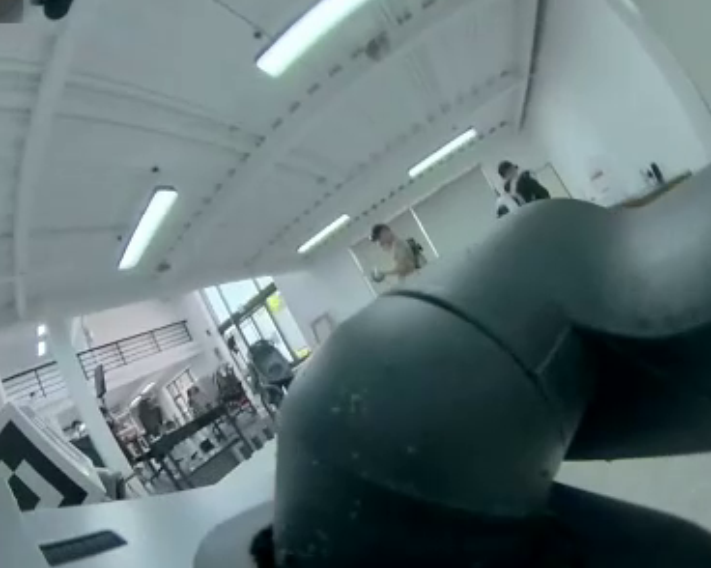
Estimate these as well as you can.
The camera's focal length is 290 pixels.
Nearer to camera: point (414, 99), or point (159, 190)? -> Point (159, 190).
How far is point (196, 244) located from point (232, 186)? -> 94 cm.
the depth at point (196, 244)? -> 345 cm.
